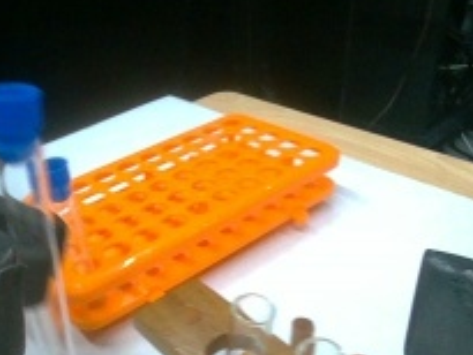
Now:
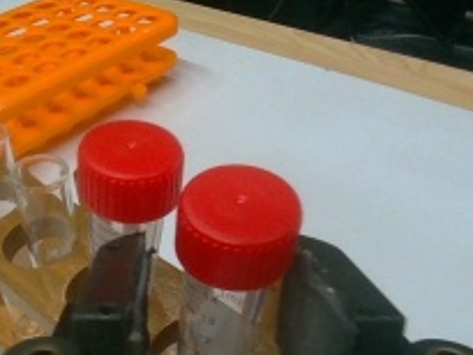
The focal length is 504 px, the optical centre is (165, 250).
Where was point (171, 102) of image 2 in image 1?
[329, 226]
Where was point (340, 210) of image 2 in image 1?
out of view
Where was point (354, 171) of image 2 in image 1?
out of view
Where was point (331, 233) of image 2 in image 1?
out of view
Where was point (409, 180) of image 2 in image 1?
out of view
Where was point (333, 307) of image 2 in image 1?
on the gripper
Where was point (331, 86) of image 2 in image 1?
out of view
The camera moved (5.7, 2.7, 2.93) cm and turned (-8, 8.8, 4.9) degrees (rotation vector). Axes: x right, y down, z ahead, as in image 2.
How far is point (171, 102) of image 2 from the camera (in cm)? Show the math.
In image 1: (329, 226)
Lens distortion: small
Without the rotation = (329, 226) rotated by (8, -8.8, -4.9) degrees = (243, 146)
Parallax in x = 243 - 171 = 72 px
Pixels from centre = 243 - 165 = 78 px
Depth = (focal length * move right - pixels from centre * move ahead) / parallax = (504 * 5.7 - 78 * 2.93) / 72 = (2872.8 - 228.54) / 72 = 2644.26 / 72 = 36.7 cm
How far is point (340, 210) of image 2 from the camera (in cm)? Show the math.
In image 1: out of view, so can't triangulate
Depth by eye ≈ 27.1 cm
